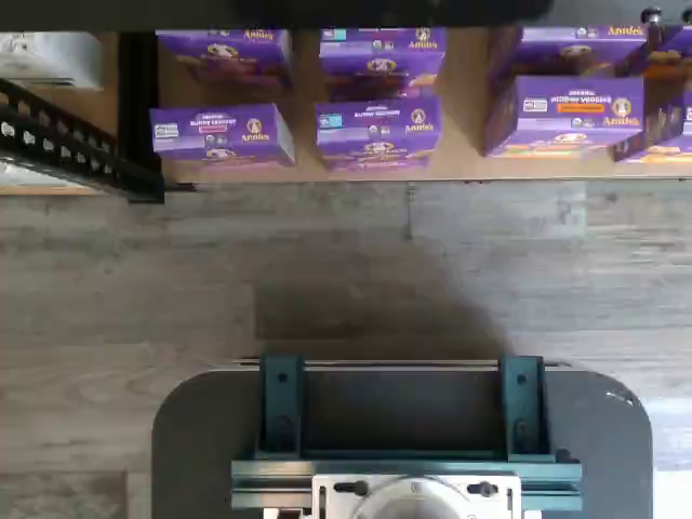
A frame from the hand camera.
lens-to-surface at column 425, row 64 distance (cm) ... 76.0
more remote of the surface at column 546, row 138 and the surface at column 402, row 205 ... surface at column 402, row 205
the surface at column 461, row 210 camera range (cm) ... 99.7
est. distance the surface at column 402, row 205 to the surface at column 44, row 400 (cm) ... 63.4
Euclidean the surface at column 425, row 64–the surface at column 367, row 310 (cm) ... 39.2
the surface at column 461, row 210 / the surface at column 546, row 138 distance (cm) ... 24.2
depth to the surface at column 110, row 79 (cm) ... 92.7
